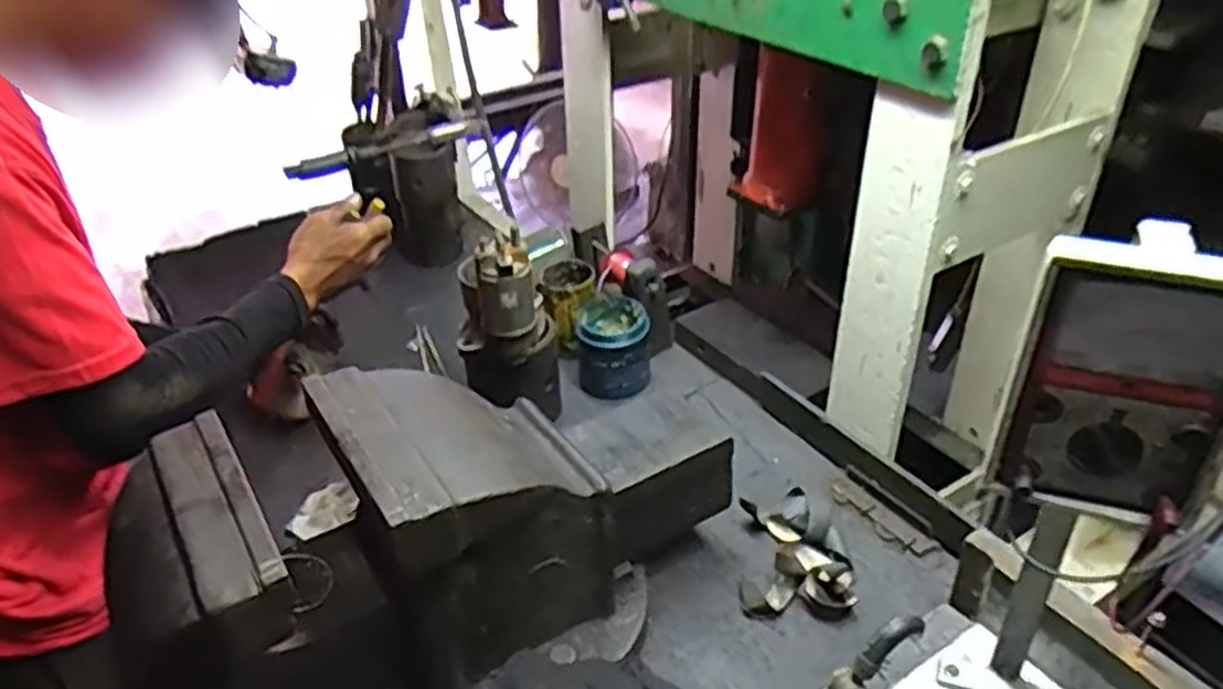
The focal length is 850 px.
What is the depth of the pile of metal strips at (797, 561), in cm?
85.6
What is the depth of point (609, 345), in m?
1.049
